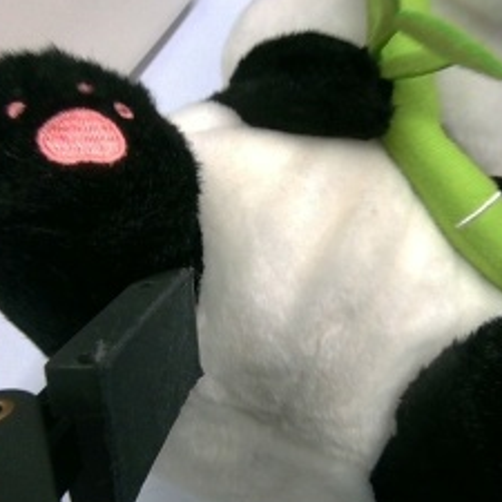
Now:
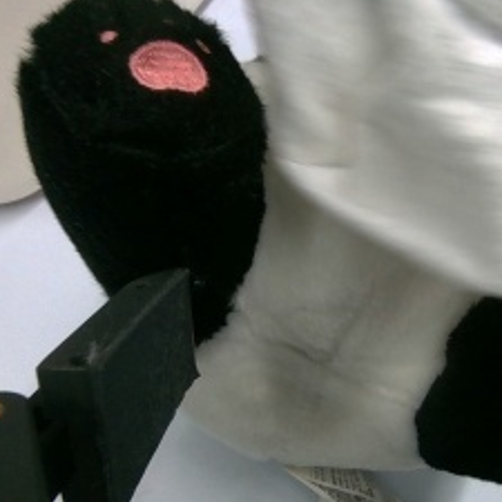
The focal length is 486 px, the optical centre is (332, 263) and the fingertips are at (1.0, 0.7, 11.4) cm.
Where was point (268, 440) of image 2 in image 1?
[225, 495]
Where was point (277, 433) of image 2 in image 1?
[233, 490]
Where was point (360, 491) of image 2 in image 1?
out of view
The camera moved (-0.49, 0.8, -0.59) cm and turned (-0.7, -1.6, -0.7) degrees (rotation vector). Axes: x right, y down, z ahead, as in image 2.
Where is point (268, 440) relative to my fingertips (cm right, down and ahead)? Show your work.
Match in image 1: (225, 495)
Lens distortion: small
Without the rotation = (225, 495) rotated by (0.7, 1.6, 0.7) degrees = (237, 485)
Parallax in y = 485 - 440 = 45 px
Pixels from centre = 485 - 263 = 222 px
Depth = (focal length × move down - pixels from centre × move ahead) / parallax = (486 × 0.8 - 222 × (-0.59)) / 45 = (388.8 - (-130.98)) / 45 = 519.78 / 45 = 11.6 cm
Right of the camera = (x - centre x) × depth / focal length = (268 - 332) × 11.6 / 486 = -1.5 cm
Down from the camera = (y - centre y) × depth / focal length = (440 - 263) × 11.6 / 486 = 4.2 cm
Offset = (right, down, depth) - fingertips = (-1.5, 4.2, 11.6) - (1.0, 0.7, 11.4) = (-2.5, 3.5, 0.2) cm
If I closed now, would that point be between the fingertips? no
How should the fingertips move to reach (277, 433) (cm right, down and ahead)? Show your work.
Match in image 1: (233, 490)
Lens distortion: small
Without the rotation = (233, 490) rotated by (0.7, 1.6, 0.7) degrees = (245, 480)
Parallax in y = 480 - 433 = 47 px
Pixels from centre = 480 - 263 = 217 px
Depth = (focal length × move down - pixels from centre × move ahead) / parallax = (486 × 0.8 - 217 × (-0.59)) / 47 = (388.8 - (-128.03)) / 47 = 516.83 / 47 = 11.0 cm
Right of the camera = (x - centre x) × depth / focal length = (277 - 332) × 11.0 / 486 = -1.2 cm
Down from the camera = (y - centre y) × depth / focal length = (433 - 263) × 11.0 / 486 = 3.8 cm
Offset = (right, down, depth) - fingertips = (-1.2, 3.8, 11.0) - (1.0, 0.7, 11.4) = (-2.2, 3.1, -0.4) cm
If I closed now, would that point be between the fingertips? no
